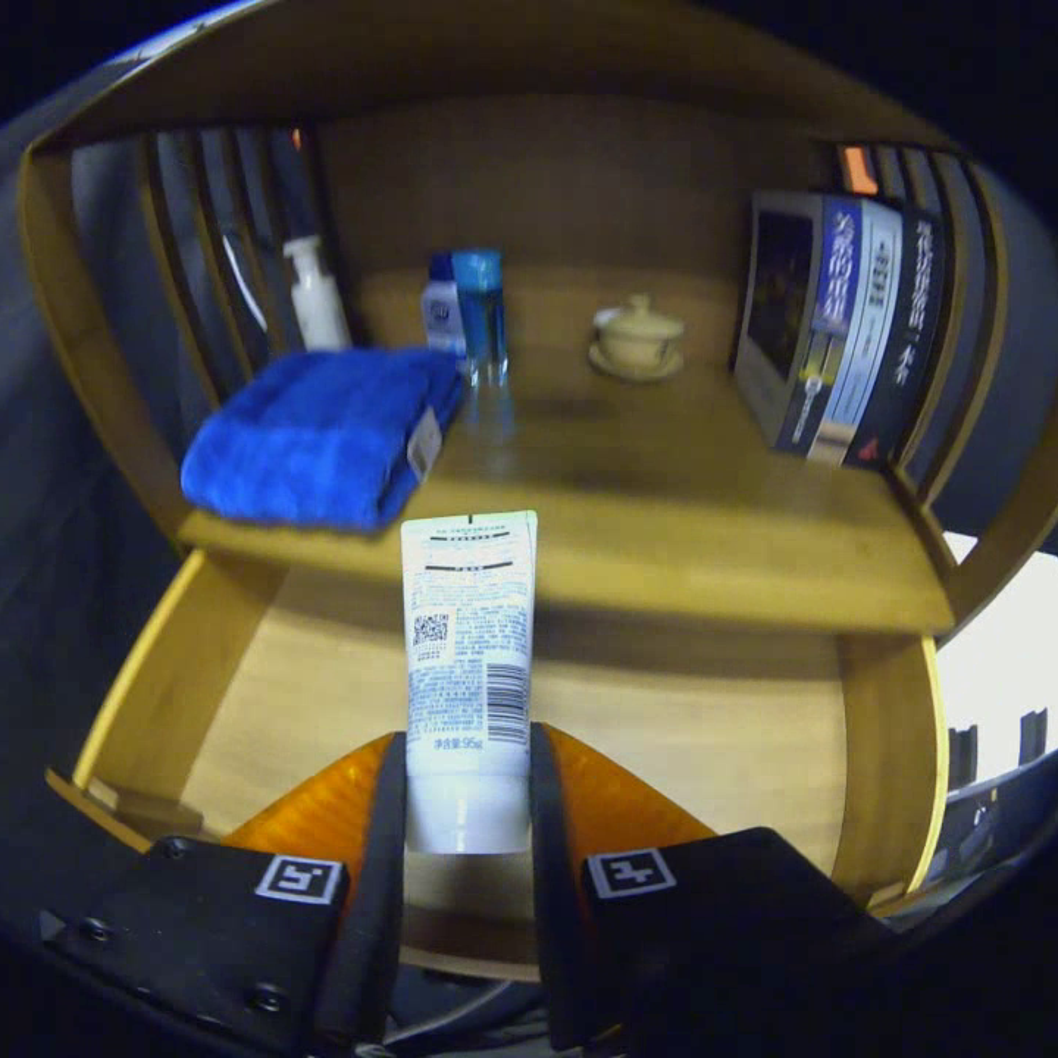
If the open drawer at (279, 691) slid sideways at a constant speed, which way, right or left, would get it out of the photo later?
Right
Would taping a card over the right half of the image leave the open drawer at (279, 691) mostly uncovered?
Yes
If a robot used the white squeeze tube's position as its estimate of where the lidded teacup is, which way would that estimate be off in the image, left or right?
Left
If a card slides sideways across the lens and the white squeeze tube is still visible after the lidded teacup is hidden, which side did the card come from, right or left?
Right
With x increasing rightward, is the step dx from the image centre to the folded blue towel at (316, 434) positive?
No
